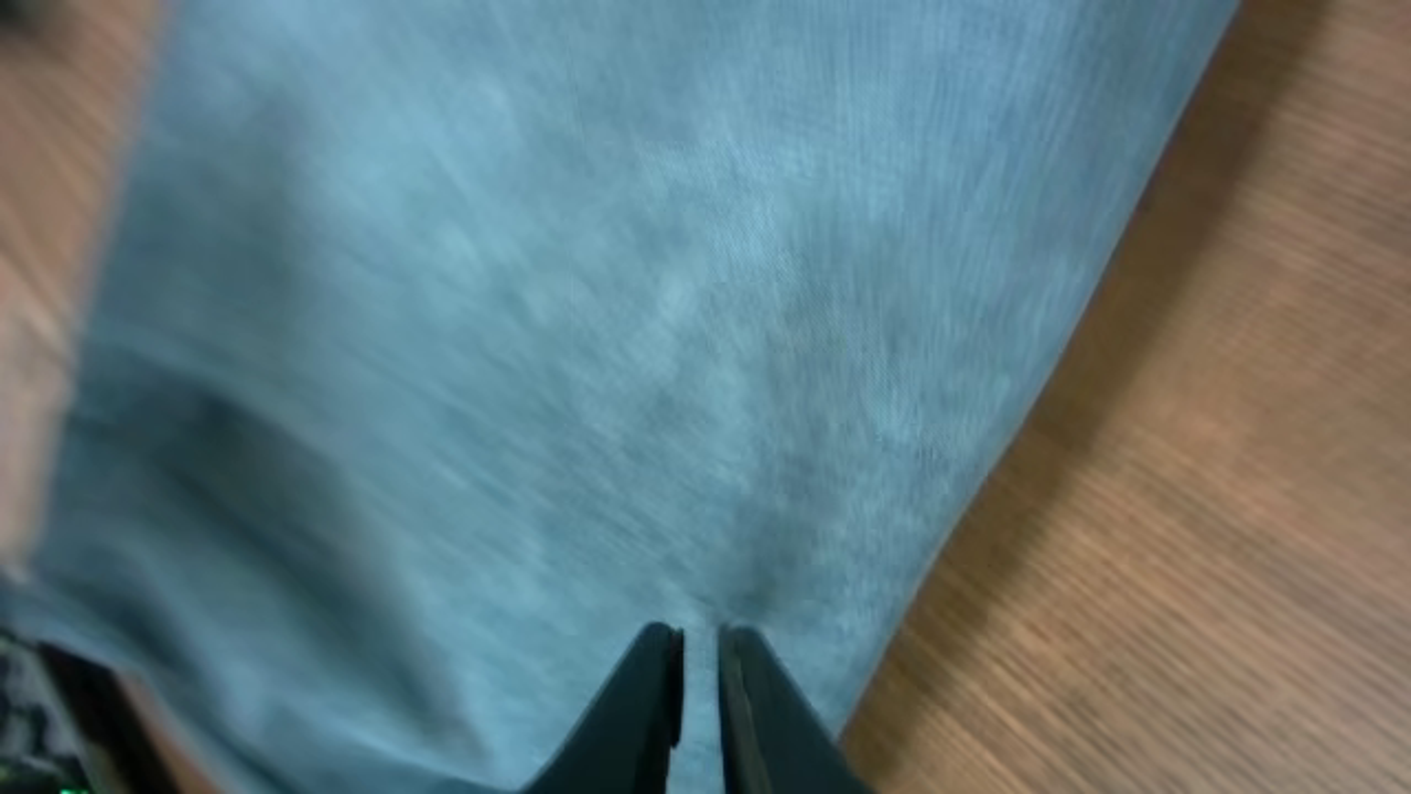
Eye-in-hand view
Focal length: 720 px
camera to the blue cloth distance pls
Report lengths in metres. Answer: About 0.214 m
